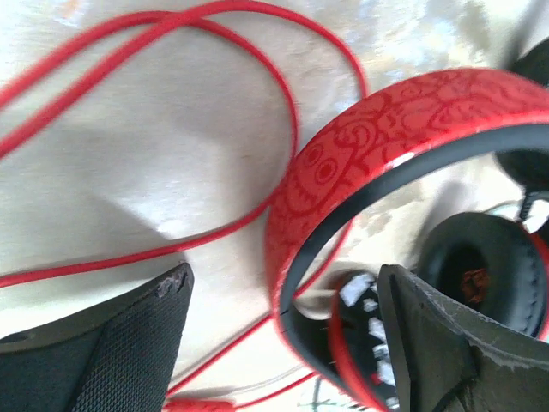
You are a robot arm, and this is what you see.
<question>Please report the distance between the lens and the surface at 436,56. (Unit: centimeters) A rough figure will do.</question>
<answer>Approx. 16 cm.</answer>
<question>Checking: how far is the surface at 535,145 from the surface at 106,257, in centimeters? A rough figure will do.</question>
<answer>Approx. 15 cm.</answer>
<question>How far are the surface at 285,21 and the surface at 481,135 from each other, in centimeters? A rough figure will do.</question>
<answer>Approx. 7 cm.</answer>
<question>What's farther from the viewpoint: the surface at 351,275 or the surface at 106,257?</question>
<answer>The surface at 351,275.</answer>
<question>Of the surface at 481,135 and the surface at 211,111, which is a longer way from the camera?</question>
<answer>The surface at 211,111.</answer>
